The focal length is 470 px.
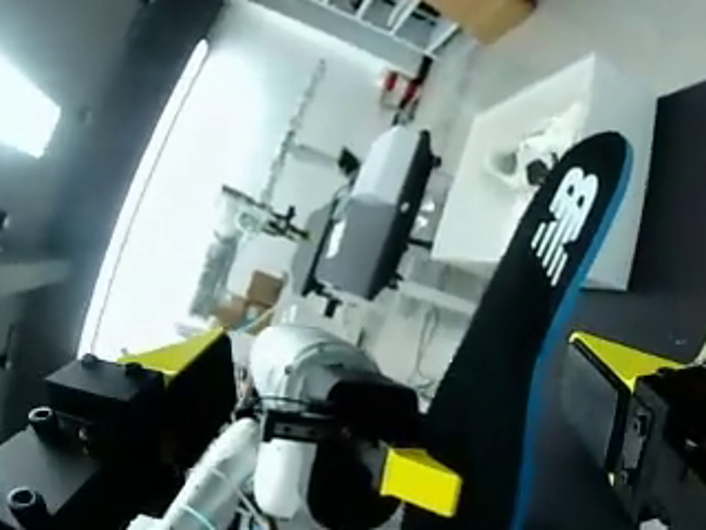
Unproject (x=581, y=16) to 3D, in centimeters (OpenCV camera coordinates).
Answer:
(134.8, -143.4, 223.6)

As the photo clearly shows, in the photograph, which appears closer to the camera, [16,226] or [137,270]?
[16,226]

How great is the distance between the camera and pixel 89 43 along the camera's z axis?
3.495m

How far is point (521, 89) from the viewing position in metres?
2.770

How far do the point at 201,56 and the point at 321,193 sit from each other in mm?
2078

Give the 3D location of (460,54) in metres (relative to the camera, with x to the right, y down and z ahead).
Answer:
(1.049, -2.076, 4.207)

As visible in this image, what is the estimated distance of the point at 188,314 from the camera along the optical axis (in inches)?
62.22

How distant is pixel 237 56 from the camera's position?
184.71 inches

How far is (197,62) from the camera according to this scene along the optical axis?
4.541 metres

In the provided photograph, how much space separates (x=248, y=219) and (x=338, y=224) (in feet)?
3.201

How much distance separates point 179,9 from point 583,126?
5.228m

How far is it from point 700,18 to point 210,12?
189.60 inches

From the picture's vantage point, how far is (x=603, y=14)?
79.17 inches

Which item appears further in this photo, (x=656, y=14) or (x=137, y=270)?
(x=137, y=270)

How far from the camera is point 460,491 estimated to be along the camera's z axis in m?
0.187

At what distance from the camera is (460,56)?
4188 mm

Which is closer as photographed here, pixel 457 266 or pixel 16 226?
pixel 457 266

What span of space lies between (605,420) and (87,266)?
531.9cm

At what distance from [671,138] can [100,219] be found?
16.698 feet

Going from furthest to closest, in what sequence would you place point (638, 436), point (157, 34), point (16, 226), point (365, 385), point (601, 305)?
point (157, 34)
point (16, 226)
point (601, 305)
point (365, 385)
point (638, 436)

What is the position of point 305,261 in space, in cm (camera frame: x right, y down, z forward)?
(-34.0, -2.0, 334.5)

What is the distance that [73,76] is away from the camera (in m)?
3.525

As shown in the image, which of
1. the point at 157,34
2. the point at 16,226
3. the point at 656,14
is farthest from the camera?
the point at 157,34
